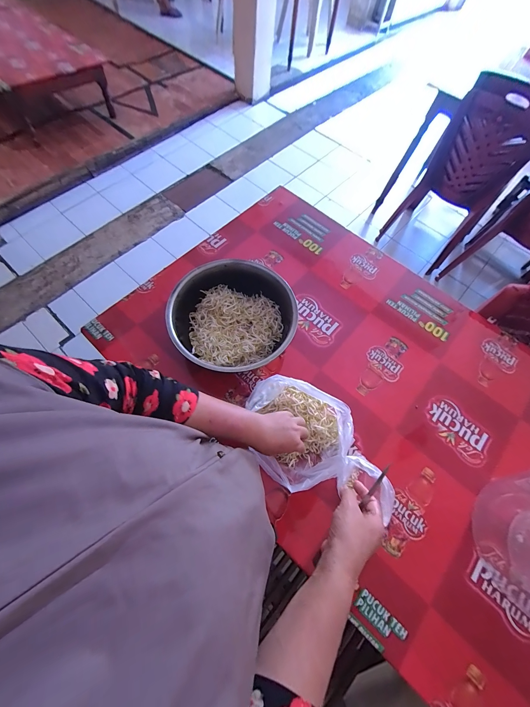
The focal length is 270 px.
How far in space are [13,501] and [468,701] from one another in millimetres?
764

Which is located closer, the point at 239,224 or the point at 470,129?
the point at 239,224

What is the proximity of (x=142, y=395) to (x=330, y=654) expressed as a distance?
358mm

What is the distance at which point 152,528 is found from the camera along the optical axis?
194 mm

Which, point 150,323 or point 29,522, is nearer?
point 29,522

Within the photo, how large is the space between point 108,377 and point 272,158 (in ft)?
7.673

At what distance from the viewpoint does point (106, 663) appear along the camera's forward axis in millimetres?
138

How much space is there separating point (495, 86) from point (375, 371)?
1306 millimetres

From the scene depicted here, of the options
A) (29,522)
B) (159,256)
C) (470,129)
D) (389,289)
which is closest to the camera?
(29,522)

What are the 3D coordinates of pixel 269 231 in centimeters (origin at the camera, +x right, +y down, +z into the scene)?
(1.2, -38.9, 85.9)

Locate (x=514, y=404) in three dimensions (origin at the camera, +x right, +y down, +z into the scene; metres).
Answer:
(0.623, 0.128, 0.688)

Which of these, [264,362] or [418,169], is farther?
[418,169]

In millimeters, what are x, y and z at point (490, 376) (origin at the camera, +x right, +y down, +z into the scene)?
(584, 60, 713)

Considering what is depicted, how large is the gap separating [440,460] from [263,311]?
541mm

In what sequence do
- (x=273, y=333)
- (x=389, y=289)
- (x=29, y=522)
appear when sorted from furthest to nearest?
(x=389, y=289)
(x=273, y=333)
(x=29, y=522)

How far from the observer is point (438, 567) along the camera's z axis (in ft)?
1.751

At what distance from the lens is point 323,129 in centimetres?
227.3

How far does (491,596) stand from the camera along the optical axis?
1.720ft

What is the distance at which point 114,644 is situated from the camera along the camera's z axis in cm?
14.4

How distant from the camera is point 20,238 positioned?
5.514 feet

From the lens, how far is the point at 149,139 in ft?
6.899

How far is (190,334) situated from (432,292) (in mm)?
701

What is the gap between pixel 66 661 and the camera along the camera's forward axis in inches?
5.02
